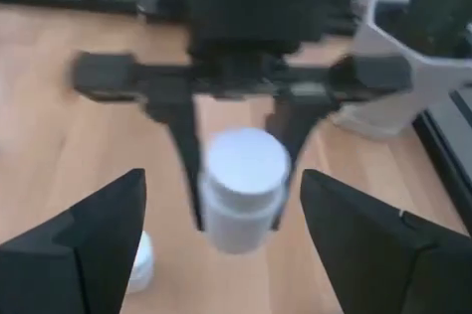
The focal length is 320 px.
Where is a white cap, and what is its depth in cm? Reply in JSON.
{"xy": [247, 164], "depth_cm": 14.5}
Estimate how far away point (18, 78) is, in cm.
45.1
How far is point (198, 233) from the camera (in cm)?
33.9
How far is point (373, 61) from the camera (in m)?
0.172
